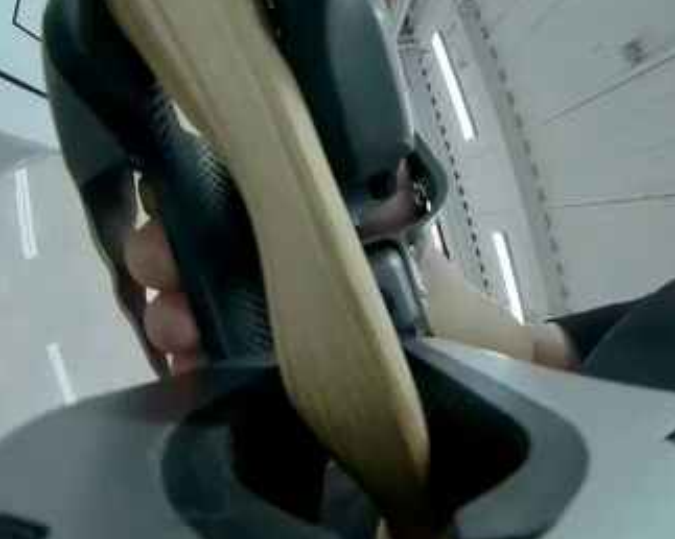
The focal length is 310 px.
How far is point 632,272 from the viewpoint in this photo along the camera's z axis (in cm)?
170.9

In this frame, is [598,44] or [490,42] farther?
[490,42]

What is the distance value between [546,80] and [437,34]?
4.382 ft

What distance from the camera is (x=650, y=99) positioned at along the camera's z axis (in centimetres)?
108.3

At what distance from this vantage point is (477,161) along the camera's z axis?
10.593 feet

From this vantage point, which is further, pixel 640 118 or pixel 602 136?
pixel 602 136

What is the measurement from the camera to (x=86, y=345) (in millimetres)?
1317

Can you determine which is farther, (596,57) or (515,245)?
(515,245)

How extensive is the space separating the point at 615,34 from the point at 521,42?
942mm

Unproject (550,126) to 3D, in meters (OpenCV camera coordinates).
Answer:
(1.700, -1.067, 1.990)

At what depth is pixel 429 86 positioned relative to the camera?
3691mm

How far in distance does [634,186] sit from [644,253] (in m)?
0.458

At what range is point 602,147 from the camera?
5.185 ft

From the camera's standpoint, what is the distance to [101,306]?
4.428 ft

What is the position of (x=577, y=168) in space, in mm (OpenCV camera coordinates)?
(1803, -678, 1889)

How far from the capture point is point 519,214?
2707mm

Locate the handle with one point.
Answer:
(301, 262)

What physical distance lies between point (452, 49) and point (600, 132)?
210.1cm
